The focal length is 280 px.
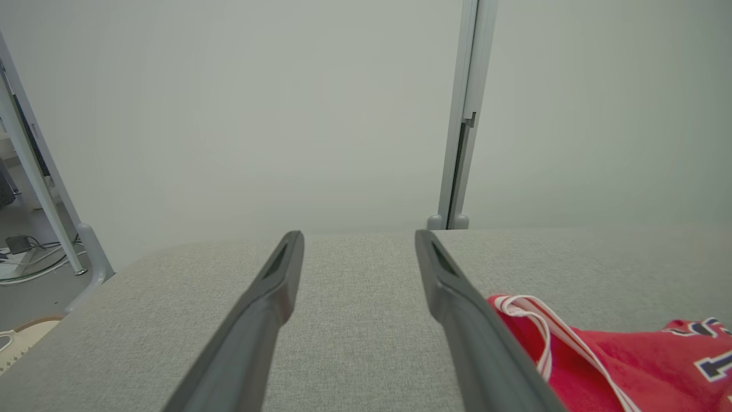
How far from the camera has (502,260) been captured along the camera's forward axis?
34.9 cm

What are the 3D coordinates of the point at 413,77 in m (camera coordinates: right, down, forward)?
(0.106, -0.310, 0.618)

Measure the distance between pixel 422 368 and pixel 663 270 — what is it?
1.111ft

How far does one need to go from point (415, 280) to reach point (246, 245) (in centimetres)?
25.2

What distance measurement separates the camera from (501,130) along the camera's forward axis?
0.669 meters

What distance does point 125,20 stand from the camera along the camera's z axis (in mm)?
543

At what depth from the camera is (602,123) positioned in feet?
2.181

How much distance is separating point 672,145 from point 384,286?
908mm

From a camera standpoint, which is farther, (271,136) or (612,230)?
(271,136)

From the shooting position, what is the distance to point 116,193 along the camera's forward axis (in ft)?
2.326

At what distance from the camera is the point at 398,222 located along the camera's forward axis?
2.559 feet

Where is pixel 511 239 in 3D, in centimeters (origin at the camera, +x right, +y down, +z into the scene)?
(21.4, 3.3, 40.9)

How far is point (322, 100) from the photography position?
632 mm

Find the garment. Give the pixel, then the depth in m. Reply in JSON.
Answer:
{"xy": [629, 360], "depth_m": 0.195}

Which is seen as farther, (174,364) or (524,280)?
(524,280)

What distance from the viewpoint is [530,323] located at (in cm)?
19.4

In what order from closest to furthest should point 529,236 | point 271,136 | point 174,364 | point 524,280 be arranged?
point 174,364, point 524,280, point 529,236, point 271,136

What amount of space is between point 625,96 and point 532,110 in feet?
0.749
